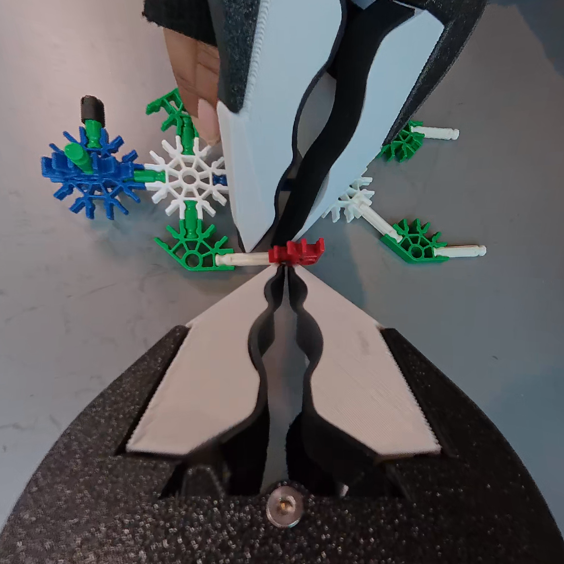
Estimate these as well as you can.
How far away from the viewer does the short white rod at pixel column 243, row 258 sit? Round it.
Around 0.16 m.
The red connector at pixel column 295, row 251 is less than 0.2 m from camera, true? Write 1 for yes and 0 for no.
1
What is the direct line distance between the green connector at pixel column 195, row 251 and the short white rod at pixel column 243, row 258? Round it.
My estimate is 0.02 m.
In this picture, how far from the camera is the grey desk at pixel column 9, row 311? Round it.
The depth is 0.14 m.
Quick one: depth of the white snowflake connector at pixel column 189, row 179? Round it.
That's 0.16 m.
Checking: how far is the blue snowflake connector at pixel column 93, row 182 from my camera right now? Round it.
I'd estimate 0.14 m.
From where this photo was taken, how far away is the green connector at pixel column 195, row 251? Round it.
0.15 m or so.
If you measured from the camera, would the spot at column 38, row 419 or the spot at column 494, row 65 be closer?
Looks like the spot at column 38, row 419.
